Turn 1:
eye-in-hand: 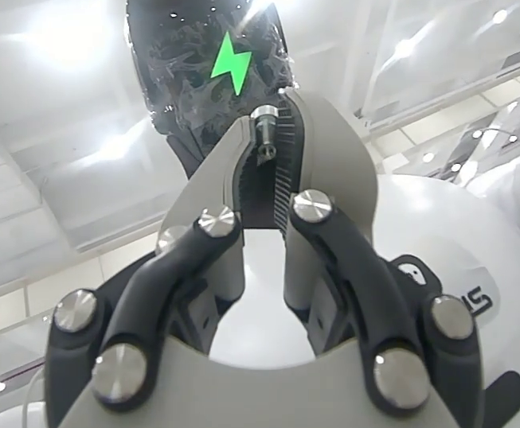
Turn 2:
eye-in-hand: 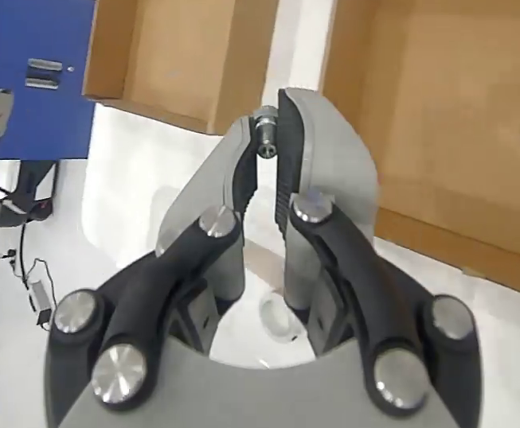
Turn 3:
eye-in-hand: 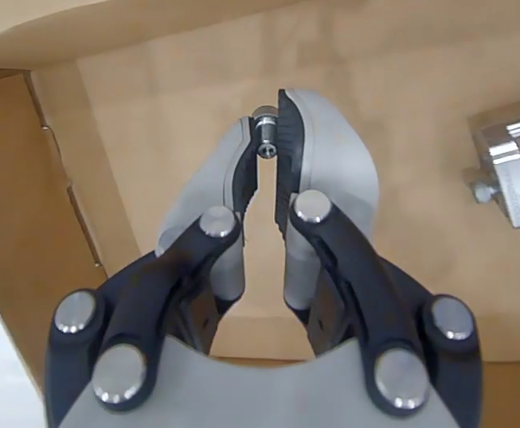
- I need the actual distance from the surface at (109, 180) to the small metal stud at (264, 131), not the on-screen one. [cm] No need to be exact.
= 13
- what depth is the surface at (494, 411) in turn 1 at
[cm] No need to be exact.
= 23
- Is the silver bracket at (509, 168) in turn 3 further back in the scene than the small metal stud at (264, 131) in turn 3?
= yes
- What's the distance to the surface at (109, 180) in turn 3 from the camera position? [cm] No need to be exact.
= 22
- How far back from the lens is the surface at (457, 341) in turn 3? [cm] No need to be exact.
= 7
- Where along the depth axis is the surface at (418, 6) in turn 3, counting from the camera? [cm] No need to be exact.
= 14
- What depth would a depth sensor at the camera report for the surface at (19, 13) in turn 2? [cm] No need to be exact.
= 113
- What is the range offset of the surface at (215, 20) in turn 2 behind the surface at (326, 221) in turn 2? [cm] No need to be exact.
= 37
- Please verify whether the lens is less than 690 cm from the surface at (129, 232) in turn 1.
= yes
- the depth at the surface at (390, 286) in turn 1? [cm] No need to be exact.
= 8
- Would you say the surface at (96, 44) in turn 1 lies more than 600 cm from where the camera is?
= no
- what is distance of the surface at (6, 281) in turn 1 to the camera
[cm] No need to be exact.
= 447
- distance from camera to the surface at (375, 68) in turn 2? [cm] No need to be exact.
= 33
